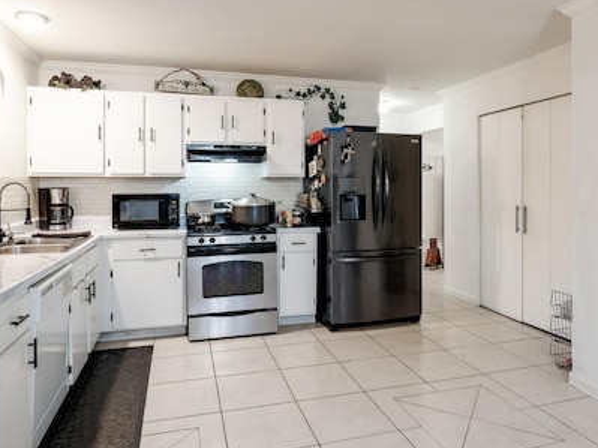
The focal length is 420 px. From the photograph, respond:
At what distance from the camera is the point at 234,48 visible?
3.45 m

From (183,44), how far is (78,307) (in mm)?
2147

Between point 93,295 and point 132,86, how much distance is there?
2040 mm

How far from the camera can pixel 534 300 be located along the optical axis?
3951 mm

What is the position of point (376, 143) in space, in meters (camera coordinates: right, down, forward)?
(0.72, -0.76, 3.83)

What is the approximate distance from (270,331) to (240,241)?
2.79 ft

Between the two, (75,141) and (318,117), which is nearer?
(75,141)

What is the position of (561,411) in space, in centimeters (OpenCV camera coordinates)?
(154, 109, 253)

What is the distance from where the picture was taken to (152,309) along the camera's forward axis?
3660 mm

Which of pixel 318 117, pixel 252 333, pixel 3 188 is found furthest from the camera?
pixel 318 117

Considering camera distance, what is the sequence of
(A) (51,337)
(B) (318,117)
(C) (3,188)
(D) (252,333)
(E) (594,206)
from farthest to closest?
(B) (318,117) > (D) (252,333) > (C) (3,188) > (E) (594,206) > (A) (51,337)

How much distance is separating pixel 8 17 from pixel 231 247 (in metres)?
2.35

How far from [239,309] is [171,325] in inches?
23.7

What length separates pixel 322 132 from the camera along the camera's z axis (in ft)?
12.9

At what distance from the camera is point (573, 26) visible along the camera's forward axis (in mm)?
2694

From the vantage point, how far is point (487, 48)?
3488 mm

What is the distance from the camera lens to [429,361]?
3214 mm

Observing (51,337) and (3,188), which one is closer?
(51,337)

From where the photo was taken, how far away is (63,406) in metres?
2.61

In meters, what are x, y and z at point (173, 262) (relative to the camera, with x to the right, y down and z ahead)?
(-1.09, 0.33, 3.67)

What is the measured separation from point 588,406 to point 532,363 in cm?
60

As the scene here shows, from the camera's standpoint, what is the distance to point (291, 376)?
9.82 feet

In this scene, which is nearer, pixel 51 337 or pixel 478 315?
pixel 51 337
